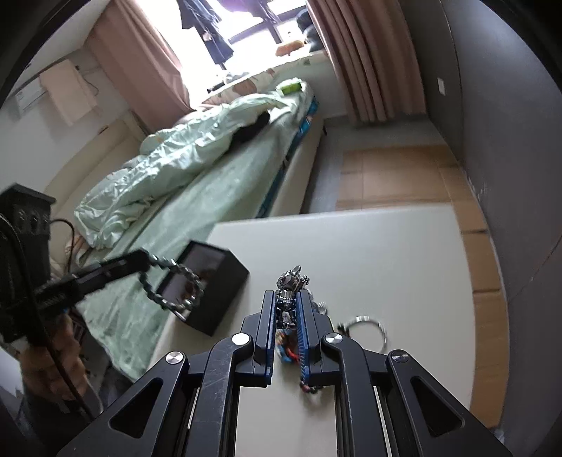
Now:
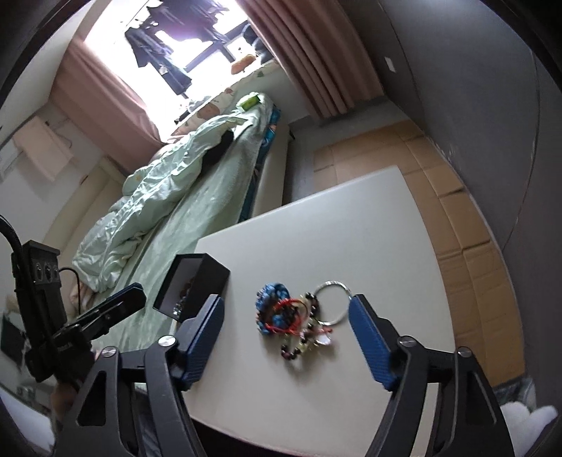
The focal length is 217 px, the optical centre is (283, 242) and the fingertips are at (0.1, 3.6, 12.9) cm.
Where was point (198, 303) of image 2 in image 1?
[213, 299]
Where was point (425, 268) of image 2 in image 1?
[462, 325]
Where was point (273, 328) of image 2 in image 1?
[296, 356]
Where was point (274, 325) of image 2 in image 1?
[298, 353]
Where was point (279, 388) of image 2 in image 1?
[290, 419]
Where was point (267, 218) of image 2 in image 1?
[301, 221]
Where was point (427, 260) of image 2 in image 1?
[465, 317]
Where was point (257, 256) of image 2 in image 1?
[285, 264]
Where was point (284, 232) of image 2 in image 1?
[319, 244]
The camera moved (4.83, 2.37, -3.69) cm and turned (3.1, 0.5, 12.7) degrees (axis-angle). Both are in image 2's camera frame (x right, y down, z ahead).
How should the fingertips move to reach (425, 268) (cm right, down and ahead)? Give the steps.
Match in image 1: (462, 325)
Lens distortion: too large to triangulate
Depth ≈ 18.0 cm
Right of the camera ≈ 14.0 cm
Down from the camera ≈ 2.5 cm
From the fingertips = (right, down, depth) - fingertips = (14.0, 2.5, 18.0) - (0.1, 3.6, 12.9) = (13.9, -1.1, 5.1) cm
Is that point where the fingertips would close? no
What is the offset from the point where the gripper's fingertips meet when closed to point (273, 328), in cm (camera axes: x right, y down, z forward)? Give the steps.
Match in image 1: (296, 356)
Lens distortion: too large to triangulate
Depth ≈ 23.0 cm
Right of the camera ≈ -1.2 cm
Down from the camera ≈ 9.6 cm
From the fingertips = (right, down, depth) - fingertips = (-1.2, 9.6, 23.0) - (0.1, 3.6, 12.9) = (-1.3, 6.0, 10.1) cm
Is that point where the fingertips would close? no
